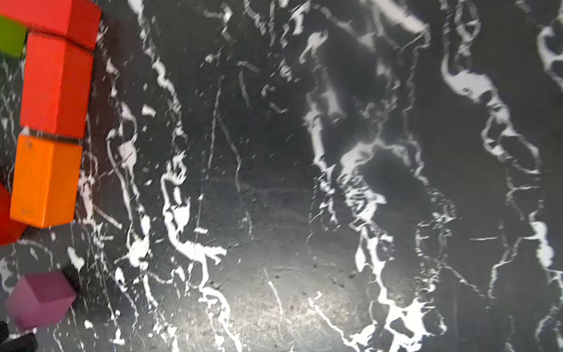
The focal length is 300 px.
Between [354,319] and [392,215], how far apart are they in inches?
3.01

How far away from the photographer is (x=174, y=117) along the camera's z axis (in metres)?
0.226

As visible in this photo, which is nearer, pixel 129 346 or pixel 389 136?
pixel 389 136

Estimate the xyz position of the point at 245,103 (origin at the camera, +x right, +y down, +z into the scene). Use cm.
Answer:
(-2.7, -4.8, 22.0)

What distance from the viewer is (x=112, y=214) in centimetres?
23.4

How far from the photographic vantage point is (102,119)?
23.3 centimetres

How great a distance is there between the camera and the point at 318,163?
0.215 meters

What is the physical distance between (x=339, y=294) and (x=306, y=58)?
15.8 centimetres

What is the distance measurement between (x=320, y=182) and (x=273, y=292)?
0.085 meters

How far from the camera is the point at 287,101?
216mm

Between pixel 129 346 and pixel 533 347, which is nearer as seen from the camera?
pixel 533 347

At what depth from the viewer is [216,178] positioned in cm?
22.3

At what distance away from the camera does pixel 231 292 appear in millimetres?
224

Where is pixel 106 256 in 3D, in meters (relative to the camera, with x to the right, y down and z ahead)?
(-0.145, 0.062, 0.236)

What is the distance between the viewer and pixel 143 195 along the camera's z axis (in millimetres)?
231

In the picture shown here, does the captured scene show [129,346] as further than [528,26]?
Yes

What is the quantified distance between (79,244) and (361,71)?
25.3 cm

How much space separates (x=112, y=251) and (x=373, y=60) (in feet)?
0.781

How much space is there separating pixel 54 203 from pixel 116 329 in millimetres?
108

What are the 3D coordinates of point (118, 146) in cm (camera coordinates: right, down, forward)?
(-12.8, -2.1, 23.2)

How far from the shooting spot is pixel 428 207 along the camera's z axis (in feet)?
0.678
